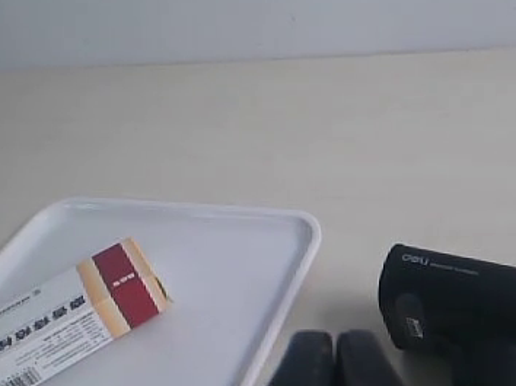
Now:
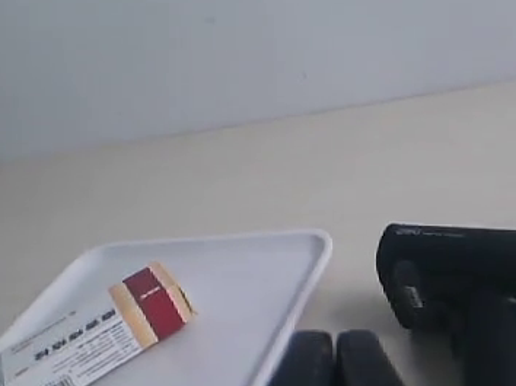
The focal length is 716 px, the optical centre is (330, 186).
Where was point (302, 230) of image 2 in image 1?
[287, 211]
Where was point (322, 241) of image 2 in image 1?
[311, 228]
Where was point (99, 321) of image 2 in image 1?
[67, 309]
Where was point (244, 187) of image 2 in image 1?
[221, 147]
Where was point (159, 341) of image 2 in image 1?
[131, 330]
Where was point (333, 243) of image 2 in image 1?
[322, 233]
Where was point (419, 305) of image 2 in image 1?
[418, 335]
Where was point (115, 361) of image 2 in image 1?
[84, 352]
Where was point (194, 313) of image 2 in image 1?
[170, 302]
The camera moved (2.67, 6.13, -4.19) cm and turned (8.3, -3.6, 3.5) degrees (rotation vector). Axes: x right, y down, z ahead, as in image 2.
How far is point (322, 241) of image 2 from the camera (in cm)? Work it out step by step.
In image 1: (311, 228)
Lens distortion: small
Without the rotation = (311, 228) rotated by (-8.3, 3.6, -3.5) degrees = (362, 333)
Parallax in y = 333 - 241 = 92 px
Pixels from centre = 333 - 186 = 147 px
Depth = (focal length * move down - pixels from centre * move ahead) / parallax = (716 * 6.13 - 147 * (-4.19)) / 92 = (4389.08 - (-615.93)) / 92 = 5005.01 / 92 = 54.4 cm
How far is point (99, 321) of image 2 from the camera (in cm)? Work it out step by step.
In image 1: (67, 309)
Lens distortion: small
Without the rotation = (67, 309) rotated by (-8.3, 3.6, -3.5) degrees = (119, 430)
Parallax in y = 430 - 321 = 109 px
Pixels from centre = 430 - 186 = 244 px
Depth = (focal length * move down - pixels from centre * move ahead) / parallax = (716 * 6.13 - 244 * (-4.19)) / 109 = (4389.08 - (-1022.36)) / 109 = 5411.44 / 109 = 49.6 cm
